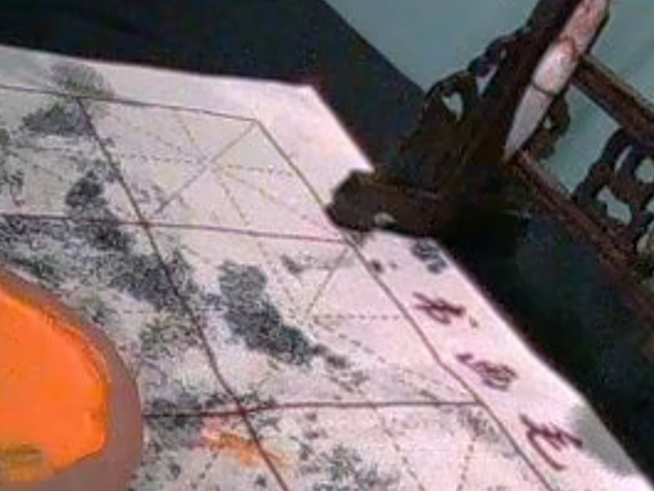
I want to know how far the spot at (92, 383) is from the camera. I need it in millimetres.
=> Roughly 261 mm.
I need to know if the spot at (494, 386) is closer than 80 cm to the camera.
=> yes
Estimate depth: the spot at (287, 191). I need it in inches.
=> About 17.4 in.
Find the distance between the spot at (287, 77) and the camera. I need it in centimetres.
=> The depth is 55.7 cm.
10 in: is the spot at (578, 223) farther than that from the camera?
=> yes
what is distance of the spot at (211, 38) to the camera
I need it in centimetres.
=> Close to 56.3 cm.
